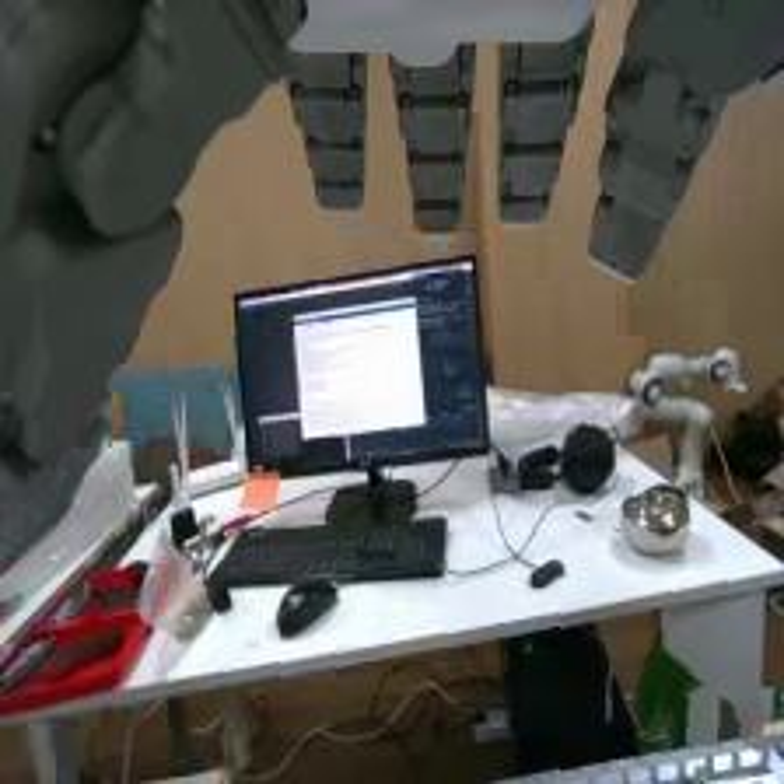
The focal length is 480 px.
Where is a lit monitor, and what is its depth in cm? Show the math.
Location: (365, 369)
Opposite edges: (245, 405), (486, 383)
Apparent size = sqrt((486 - 245)^2 + (405 - 383)^2) = 242 px
Actual size ≈ 53.9 cm
Distance from the camera = focal length * actual size / apparent size = 480 * 53.9 / 242 = 106.9 cm
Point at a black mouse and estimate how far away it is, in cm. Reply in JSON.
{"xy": [306, 607], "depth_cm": 77.3}
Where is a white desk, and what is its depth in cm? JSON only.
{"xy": [470, 614], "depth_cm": 74.2}
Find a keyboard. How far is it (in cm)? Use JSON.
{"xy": [334, 551], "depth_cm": 92.7}
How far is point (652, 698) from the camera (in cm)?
117.4
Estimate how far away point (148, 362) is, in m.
2.79
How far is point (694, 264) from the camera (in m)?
2.78
